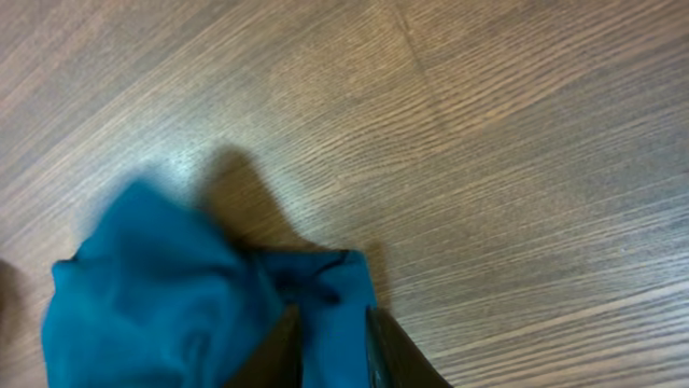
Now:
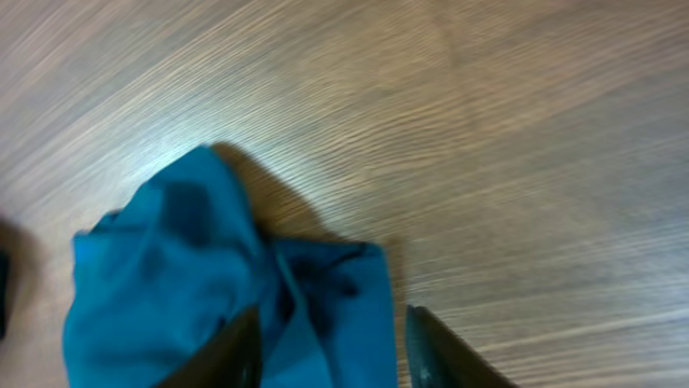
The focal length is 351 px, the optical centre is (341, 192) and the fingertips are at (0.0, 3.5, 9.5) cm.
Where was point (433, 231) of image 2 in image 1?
[411, 233]
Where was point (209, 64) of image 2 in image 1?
[180, 84]
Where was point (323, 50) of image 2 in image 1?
[291, 63]
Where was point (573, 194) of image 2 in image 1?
[542, 186]
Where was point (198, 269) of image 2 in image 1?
[177, 293]
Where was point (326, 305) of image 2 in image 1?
[309, 316]
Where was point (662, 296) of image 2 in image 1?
[633, 279]
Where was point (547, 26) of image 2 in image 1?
[501, 26]
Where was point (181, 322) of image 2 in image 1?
[166, 342]
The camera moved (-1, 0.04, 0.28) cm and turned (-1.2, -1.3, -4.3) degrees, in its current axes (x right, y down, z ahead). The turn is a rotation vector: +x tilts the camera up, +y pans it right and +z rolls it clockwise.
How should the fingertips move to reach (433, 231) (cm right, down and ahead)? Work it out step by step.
Match in image 1: (411, 233)
Lens distortion: small
Without the rotation = (411, 233) rotated by (1.2, 1.3, 4.3) degrees = (416, 231)
Parallax in x = 416 − 433 = -17 px
Pixels from centre = 416 − 341 = 75 px
Depth = (focal length × move right − pixels from centre × move ahead) ÷ parallax = (351 × (-1) − 75 × 0.28) ÷ (-17) = (-351 − 21) ÷ (-17) = -372 ÷ (-17) = 21.9 cm
Right of the camera = (x − centre x) × depth ÷ focal length = (433 − 341) × 21.9 ÷ 351 = 5.7 cm
Down from the camera = (y − centre y) × depth ÷ focal length = (231 − 192) × 21.9 ÷ 351 = 2.4 cm
Offset = (right, down, depth) − fingertips = (5.7, 2.4, 21.9) − (0.0, 3.5, 9.5) = (5.7, -1.1, 12.4) cm
Between the fingers? no
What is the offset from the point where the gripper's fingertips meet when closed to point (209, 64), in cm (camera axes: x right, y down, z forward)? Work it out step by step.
Match in image 1: (180, 84)
Lens distortion: small
Without the rotation = (180, 84) rotated by (1.2, 1.3, 4.3) degrees = (197, 66)
Parallax in x = 197 − 209 = -12 px
Pixels from centre = 197 − 341 = -144 px
Depth = (focal length × move right − pixels from centre × move ahead) ÷ parallax = (351 × (-1) − (-144) × 0.28) ÷ (-12) = (-351 − (-40.32)) ÷ (-12) = -310.68 ÷ (-12) = 25.9 cm
Right of the camera ≈ -9.8 cm
Down from the camera ≈ -9.6 cm
Offset = (right, down, depth) − fingertips = (-9.8, -9.6, 25.9) − (0.0, 3.5, 9.5) = (-9.8, -13.1, 16.4) cm
Between the fingers? no
